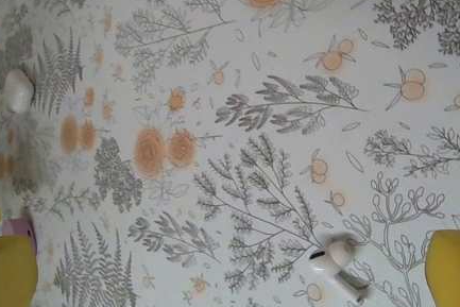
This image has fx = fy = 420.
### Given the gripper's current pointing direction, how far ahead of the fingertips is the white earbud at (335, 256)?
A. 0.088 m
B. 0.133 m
A.

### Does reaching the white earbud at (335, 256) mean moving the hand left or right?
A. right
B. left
A.

